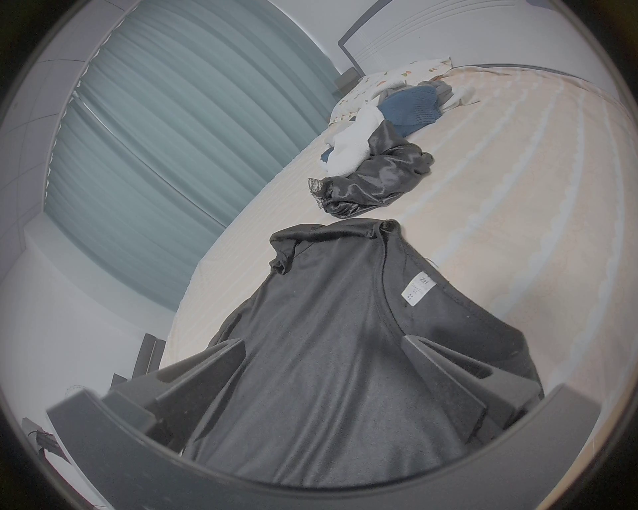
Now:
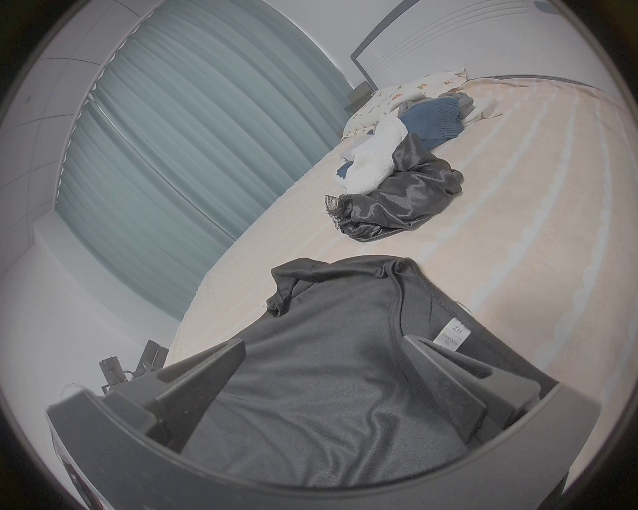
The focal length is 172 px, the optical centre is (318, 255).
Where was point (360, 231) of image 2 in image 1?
[339, 209]
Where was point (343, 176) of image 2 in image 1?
[325, 161]
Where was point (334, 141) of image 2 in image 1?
[322, 127]
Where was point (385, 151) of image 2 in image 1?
[363, 137]
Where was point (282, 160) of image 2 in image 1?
[270, 146]
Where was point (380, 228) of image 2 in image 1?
[357, 206]
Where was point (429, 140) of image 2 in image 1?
[407, 126]
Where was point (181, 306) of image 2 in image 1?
[176, 297]
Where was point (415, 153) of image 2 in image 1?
[388, 139]
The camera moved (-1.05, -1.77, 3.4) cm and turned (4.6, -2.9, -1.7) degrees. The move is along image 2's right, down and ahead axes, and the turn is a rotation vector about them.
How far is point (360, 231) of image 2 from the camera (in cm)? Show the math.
Match in image 1: (339, 209)
Lens distortion: small
Corrected for the turn = (339, 209) rotated by (-4.6, 2.9, 1.7) degrees = (349, 224)
Shift in x = 349 - 360 = -11 px
Pixels from centre = 349 - 318 = 31 px
Depth = (focal length * move right - pixels from centre * move ahead) / shift = (172 * (-1.05) - 31 * 3.4) / (-11) = (-180.6 - 105.4) / (-11) = -286 / (-11) = 26.0 cm
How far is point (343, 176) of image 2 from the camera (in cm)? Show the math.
Match in image 1: (325, 161)
Lens distortion: too large to triangulate
Estimated depth: about 33.0 cm
